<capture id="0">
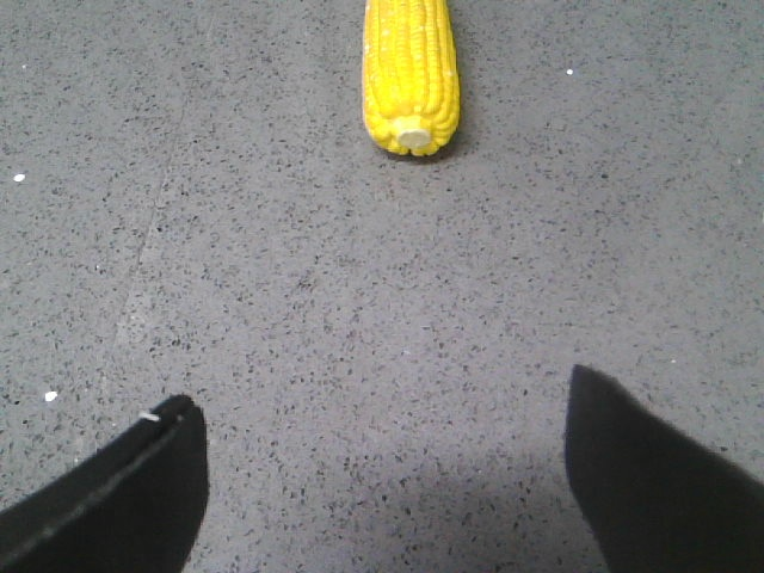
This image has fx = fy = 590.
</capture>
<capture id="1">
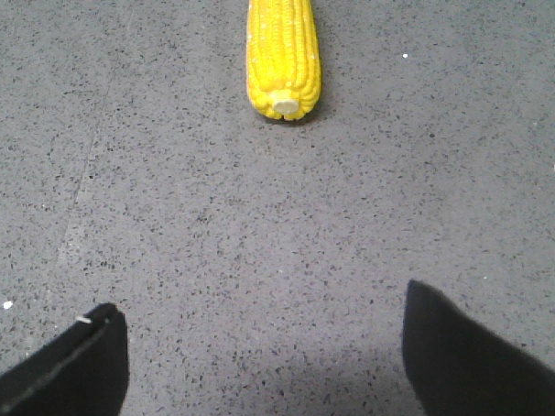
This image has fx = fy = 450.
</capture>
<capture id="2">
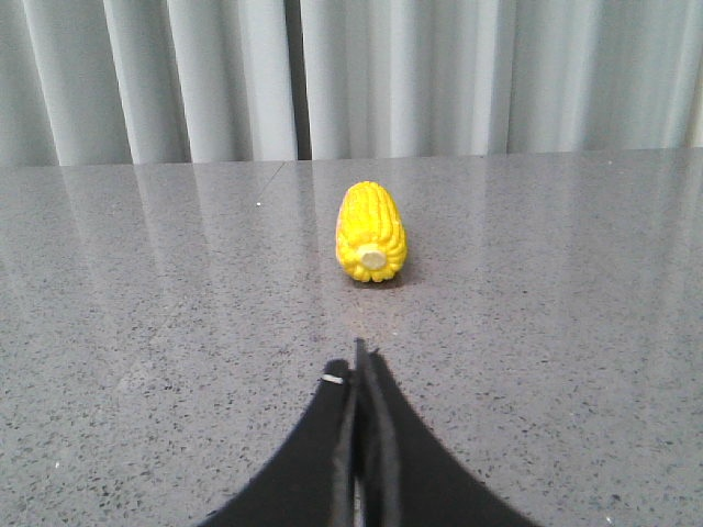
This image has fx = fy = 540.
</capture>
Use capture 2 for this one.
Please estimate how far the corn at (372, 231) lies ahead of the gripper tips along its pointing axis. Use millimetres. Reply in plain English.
Approx. 252 mm.

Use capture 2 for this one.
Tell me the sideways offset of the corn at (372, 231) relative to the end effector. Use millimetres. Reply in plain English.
Approximately 12 mm to the right.

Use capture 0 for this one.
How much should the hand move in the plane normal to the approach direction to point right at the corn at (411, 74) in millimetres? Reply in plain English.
You'd go 12 mm to the right and 60 mm up.

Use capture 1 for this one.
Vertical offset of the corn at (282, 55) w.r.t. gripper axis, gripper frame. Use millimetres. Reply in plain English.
Around 61 mm up, I think.

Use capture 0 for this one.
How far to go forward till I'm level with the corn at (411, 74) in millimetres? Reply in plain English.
Roughly 214 mm ahead of the tips.

